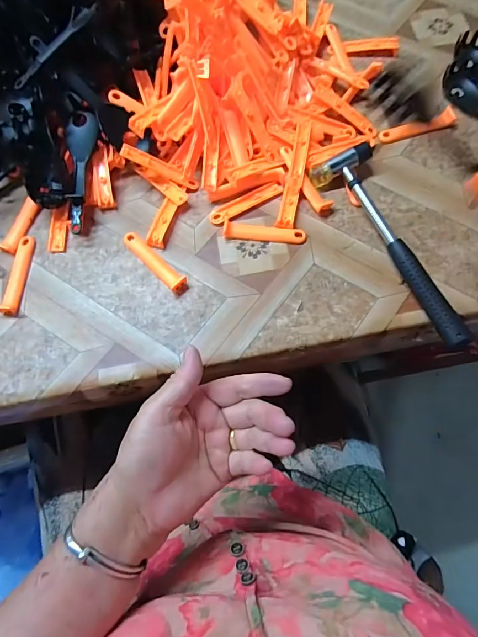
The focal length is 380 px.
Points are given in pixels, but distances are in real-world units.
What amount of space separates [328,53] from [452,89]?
14.0 centimetres

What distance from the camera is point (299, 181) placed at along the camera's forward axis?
0.362 metres

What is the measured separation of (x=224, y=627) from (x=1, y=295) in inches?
12.31

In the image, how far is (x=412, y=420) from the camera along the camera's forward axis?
1015 mm

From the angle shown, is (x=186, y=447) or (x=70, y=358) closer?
(x=186, y=447)

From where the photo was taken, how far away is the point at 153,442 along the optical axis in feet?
0.838

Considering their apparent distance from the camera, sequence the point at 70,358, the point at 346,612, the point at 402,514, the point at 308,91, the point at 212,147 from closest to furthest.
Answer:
the point at 346,612, the point at 70,358, the point at 212,147, the point at 308,91, the point at 402,514

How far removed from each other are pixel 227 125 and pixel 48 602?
1.308 feet

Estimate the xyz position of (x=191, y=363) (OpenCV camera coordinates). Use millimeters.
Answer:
(-35, 33, 275)

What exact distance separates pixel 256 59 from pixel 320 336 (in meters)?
0.271

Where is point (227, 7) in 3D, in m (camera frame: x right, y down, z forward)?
(-0.011, -0.282, 0.343)

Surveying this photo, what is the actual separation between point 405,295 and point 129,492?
273 mm

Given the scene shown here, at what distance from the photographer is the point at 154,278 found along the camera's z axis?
34.5 centimetres

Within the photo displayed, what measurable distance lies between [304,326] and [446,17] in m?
0.431

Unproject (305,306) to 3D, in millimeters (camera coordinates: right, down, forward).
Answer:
(59, -10, 334)

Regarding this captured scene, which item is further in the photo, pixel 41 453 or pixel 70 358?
pixel 41 453

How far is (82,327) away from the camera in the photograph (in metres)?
0.332

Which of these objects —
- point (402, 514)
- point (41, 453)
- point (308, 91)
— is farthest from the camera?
point (402, 514)

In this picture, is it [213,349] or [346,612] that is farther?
[213,349]

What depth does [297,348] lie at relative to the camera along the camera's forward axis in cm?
32.4

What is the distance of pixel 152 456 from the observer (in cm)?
25.4

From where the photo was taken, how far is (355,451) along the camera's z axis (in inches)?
17.64

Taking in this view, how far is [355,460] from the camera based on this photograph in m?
0.442
